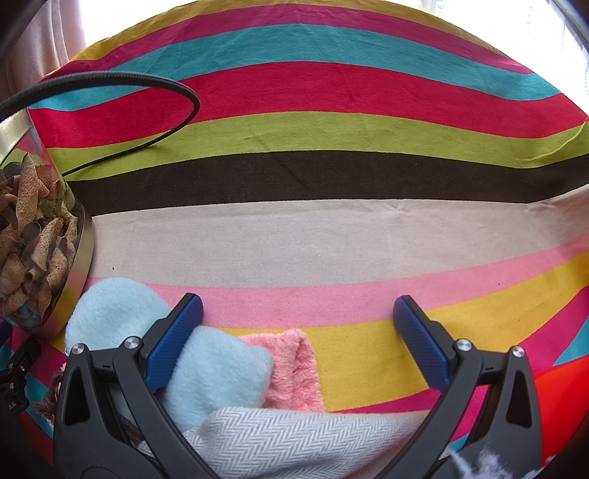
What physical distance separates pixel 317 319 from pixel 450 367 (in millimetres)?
77

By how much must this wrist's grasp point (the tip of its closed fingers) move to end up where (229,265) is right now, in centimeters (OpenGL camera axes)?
(-4.1, 2.1, -0.3)

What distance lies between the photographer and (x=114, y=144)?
0.17 m

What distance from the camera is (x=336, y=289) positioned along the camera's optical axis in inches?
5.05

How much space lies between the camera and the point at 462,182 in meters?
0.16

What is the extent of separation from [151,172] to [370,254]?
18.3cm

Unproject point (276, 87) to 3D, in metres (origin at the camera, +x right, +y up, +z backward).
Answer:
(-0.019, 0.149, -0.185)

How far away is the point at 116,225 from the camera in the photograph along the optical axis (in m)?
0.14

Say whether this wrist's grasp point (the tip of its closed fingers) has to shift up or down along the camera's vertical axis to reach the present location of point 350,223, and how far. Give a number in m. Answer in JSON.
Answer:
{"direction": "up", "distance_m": 0.047}

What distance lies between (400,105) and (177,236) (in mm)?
234

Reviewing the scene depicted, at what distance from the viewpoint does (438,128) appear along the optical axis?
0.18m

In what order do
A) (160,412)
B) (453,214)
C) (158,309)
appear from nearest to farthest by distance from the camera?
(160,412) < (158,309) < (453,214)

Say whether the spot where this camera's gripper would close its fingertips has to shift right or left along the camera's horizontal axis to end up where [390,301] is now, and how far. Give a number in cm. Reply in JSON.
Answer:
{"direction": "right", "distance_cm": 5.6}

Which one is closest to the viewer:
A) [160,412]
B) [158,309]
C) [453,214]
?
[160,412]

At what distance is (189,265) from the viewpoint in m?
0.13

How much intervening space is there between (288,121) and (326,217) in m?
0.10

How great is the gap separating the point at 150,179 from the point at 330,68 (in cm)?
21.5

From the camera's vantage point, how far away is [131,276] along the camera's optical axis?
128mm

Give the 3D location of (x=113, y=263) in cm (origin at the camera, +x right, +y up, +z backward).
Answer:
(-13.9, -1.8, -13.1)

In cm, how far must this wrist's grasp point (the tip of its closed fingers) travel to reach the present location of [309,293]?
0.9

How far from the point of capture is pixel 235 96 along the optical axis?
182mm

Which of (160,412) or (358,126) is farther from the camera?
(358,126)

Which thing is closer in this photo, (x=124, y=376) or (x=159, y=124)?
(x=124, y=376)

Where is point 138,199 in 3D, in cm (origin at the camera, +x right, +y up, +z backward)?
(-12.9, 3.3, -15.1)

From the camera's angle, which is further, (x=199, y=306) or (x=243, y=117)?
(x=243, y=117)

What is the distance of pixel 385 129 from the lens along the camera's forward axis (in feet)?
0.56

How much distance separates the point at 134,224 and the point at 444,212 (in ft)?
0.78
